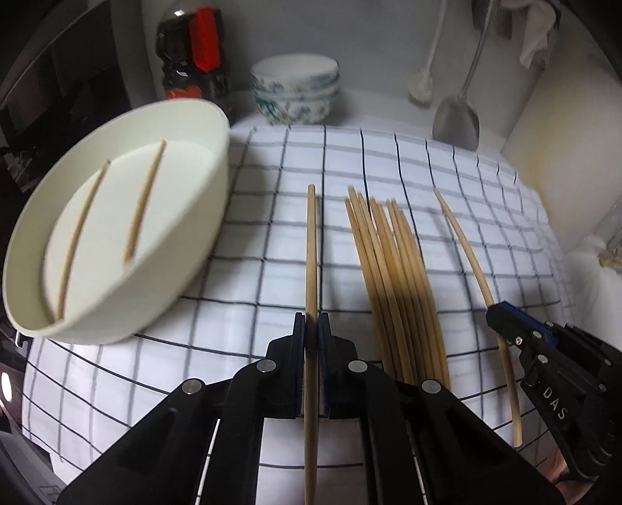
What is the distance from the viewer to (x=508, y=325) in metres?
0.11

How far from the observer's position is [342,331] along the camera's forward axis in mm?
166

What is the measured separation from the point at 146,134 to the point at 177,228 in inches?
9.39

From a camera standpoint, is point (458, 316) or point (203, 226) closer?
point (203, 226)

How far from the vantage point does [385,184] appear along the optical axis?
25.1 cm

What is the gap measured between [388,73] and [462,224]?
0.911 ft

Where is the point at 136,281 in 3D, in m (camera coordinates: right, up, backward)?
(-0.091, -0.011, -0.100)

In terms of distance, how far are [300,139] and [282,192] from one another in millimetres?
86

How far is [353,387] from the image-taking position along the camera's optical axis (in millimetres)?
71

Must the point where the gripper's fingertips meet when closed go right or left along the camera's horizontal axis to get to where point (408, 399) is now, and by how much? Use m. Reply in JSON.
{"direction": "right", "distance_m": 0.032}

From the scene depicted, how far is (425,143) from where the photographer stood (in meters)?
0.27

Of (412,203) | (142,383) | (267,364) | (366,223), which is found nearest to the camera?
(267,364)

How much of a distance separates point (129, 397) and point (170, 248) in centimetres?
12.7

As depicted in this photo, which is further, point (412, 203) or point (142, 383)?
point (412, 203)

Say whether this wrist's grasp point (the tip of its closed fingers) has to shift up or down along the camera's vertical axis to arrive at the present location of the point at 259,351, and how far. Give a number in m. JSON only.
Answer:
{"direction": "down", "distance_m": 0.028}

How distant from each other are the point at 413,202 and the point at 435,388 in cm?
21.9

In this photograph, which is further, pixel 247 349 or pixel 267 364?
pixel 247 349

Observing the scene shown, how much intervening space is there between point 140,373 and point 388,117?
0.49 m

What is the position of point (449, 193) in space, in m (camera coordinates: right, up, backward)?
(0.175, 0.084, -0.257)

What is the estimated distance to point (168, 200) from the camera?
19.0 centimetres

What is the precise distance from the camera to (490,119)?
12.61 inches

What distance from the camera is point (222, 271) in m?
0.18

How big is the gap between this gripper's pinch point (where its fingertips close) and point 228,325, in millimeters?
68

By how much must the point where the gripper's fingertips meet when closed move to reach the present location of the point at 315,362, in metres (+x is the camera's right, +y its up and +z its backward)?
(0.002, -0.019, 0.014)

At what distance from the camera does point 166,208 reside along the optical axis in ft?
0.61

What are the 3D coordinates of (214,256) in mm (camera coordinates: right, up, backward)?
(-81, 3, -190)

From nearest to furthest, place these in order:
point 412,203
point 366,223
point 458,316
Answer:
point 458,316, point 366,223, point 412,203
